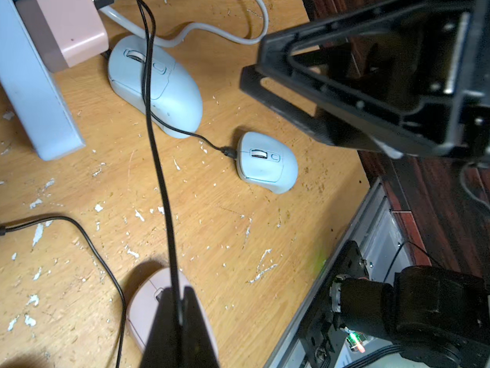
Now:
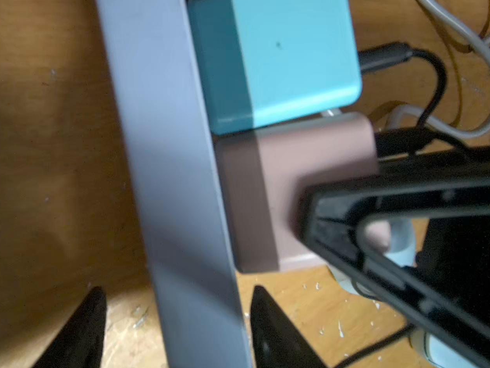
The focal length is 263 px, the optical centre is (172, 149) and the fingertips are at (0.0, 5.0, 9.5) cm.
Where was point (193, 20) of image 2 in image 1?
out of view
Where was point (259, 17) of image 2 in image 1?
out of view
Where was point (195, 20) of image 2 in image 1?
out of view
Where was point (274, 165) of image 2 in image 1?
[44, 3]
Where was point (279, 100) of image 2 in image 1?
out of view
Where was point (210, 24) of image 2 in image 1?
out of view
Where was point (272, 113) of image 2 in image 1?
out of view
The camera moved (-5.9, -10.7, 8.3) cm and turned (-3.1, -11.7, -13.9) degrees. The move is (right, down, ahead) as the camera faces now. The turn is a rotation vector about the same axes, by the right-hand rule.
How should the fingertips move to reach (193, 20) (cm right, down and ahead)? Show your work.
Same point in image 1: out of view, so can't triangulate
Depth by eye ≈ 8.2 cm
Right of the camera ≈ 0.7 cm
Down from the camera ≈ -3.8 cm
Offset = (right, down, depth) - fingertips = (0.7, -3.8, 8.2) - (0.0, 5.0, 9.5) = (0.7, -8.8, -1.3) cm
Between the fingers? no
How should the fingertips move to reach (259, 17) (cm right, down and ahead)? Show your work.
Same point in image 1: out of view, so can't triangulate
Depth by eye ≈ 8.2 cm
Right of the camera ≈ 2.7 cm
Down from the camera ≈ -3.8 cm
Offset = (right, down, depth) - fingertips = (2.7, -3.8, 8.2) - (0.0, 5.0, 9.5) = (2.7, -8.8, -1.3) cm
Between the fingers? no
